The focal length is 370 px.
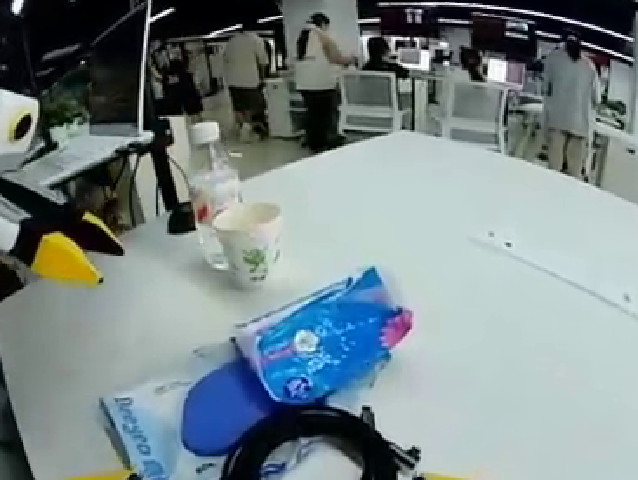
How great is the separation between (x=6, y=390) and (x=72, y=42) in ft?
17.712

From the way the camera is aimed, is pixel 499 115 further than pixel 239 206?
Yes

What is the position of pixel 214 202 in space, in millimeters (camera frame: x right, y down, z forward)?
(-114, -44, 398)

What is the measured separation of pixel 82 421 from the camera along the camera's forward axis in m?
0.238

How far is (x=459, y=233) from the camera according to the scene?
517mm

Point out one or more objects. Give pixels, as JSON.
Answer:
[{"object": "cable", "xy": [306, 479]}]

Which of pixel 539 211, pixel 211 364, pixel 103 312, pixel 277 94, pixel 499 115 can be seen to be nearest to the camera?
pixel 211 364

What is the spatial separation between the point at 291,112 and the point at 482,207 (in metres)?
3.609

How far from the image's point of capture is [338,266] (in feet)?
1.443

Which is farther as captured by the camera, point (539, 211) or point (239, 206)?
point (539, 211)

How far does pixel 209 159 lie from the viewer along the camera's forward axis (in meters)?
0.388

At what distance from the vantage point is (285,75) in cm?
377.6

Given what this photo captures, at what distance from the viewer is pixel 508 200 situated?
2.095 feet

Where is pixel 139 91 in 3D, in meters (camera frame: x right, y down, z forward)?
(-0.273, -0.252, 0.507)

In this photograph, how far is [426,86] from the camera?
10.652ft

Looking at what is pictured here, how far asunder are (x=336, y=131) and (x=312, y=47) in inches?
31.84

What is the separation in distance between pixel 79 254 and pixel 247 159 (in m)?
3.421

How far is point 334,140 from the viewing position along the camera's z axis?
3.385 metres
